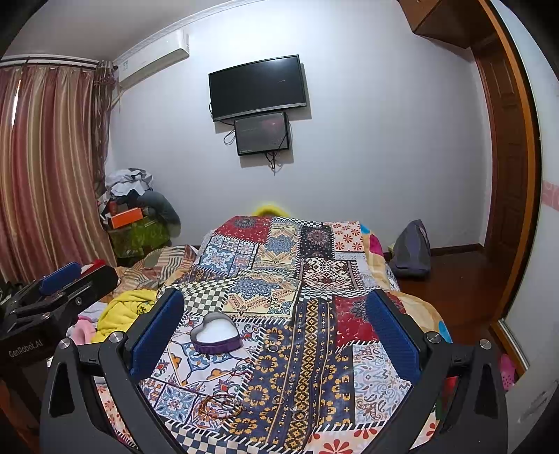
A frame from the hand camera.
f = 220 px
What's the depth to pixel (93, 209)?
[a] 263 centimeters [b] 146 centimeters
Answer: [b]
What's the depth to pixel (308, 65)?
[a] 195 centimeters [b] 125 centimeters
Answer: [b]
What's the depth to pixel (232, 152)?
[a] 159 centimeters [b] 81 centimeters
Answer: [a]
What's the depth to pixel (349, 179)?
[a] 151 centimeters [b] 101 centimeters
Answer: [a]
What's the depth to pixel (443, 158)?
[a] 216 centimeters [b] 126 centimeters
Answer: [b]
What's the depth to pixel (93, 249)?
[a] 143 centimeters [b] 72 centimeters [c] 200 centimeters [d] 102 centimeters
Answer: [a]
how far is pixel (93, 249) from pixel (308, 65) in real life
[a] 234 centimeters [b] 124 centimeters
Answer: [a]
